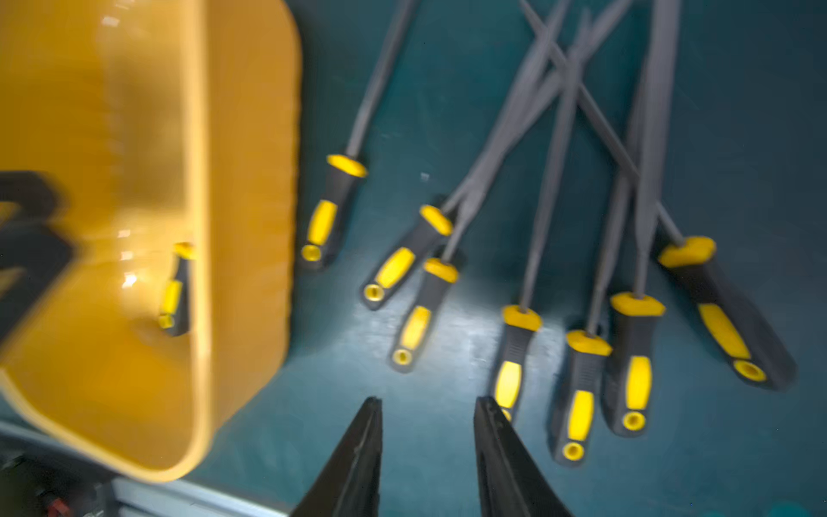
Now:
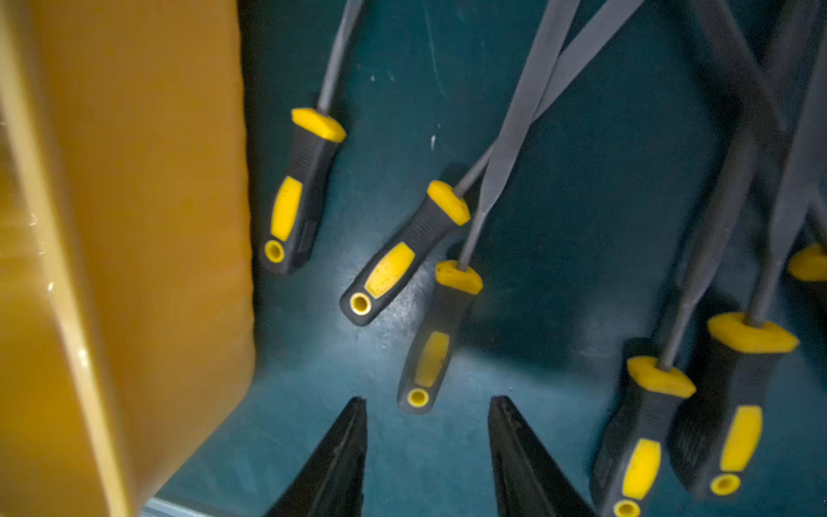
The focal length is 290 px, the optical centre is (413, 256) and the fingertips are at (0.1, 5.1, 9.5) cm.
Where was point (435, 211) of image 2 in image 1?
[426, 226]
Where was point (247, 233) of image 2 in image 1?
[291, 240]
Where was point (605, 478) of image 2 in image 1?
[556, 428]
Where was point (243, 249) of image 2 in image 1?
[288, 252]
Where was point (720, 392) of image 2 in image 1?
[621, 348]
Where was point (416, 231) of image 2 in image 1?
[414, 239]
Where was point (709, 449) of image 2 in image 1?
[619, 392]
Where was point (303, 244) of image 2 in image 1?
[333, 247]
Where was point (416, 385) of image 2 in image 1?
[401, 347]
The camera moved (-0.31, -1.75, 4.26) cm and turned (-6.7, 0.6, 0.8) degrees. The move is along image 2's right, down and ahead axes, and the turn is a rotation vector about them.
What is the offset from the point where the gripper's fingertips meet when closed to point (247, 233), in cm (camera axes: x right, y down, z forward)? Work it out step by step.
Match in image 1: (291, 240)
Lens distortion: small
Without the rotation = (291, 240) rotated by (6.7, -0.6, -0.8) degrees = (285, 207)
Shift in x = 285 - 247 = 38 px
Pixels from centre = 285 - 413 = -128 px
Depth = (focal length * move right - pixels from centre * move ahead) / shift = (290 * (-0.31) - (-128) * 4.26) / 38 = (-89.9 - (-545.28)) / 38 = 455.38 / 38 = 12.0 cm
Right of the camera = (x - centre x) * depth / focal length = (247 - 413) * 12.0 / 290 = -6.9 cm
Down from the camera = (y - centre y) * depth / focal length = (233 - 256) * 12.0 / 290 = -1.0 cm
Offset = (right, down, depth) - fingertips = (-6.9, -1.0, 12.0) - (0.1, 5.1, 9.5) = (-7.0, -6.1, 2.5) cm
Between the fingers? no
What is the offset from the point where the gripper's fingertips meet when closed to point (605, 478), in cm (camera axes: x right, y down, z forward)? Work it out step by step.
Match in image 1: (556, 428)
Lens distortion: small
Without the rotation = (556, 428) rotated by (6.7, -0.6, -0.8) degrees = (546, 382)
Shift in y = 382 - 478 = -96 px
Pixels from centre = 382 - 256 = 126 px
Depth = (focal length * move down - pixels from centre * move ahead) / shift = (290 * (-1.75) - 126 * 4.26) / (-96) = (-507.5 - 536.76) / (-96) = -1044.26 / (-96) = 10.9 cm
Right of the camera: about 7.3 cm
Down from the camera: about 7.8 cm
Offset = (right, down, depth) - fingertips = (7.3, 7.8, 10.9) - (0.1, 5.1, 9.5) = (7.2, 2.7, 1.4) cm
Between the fingers? no
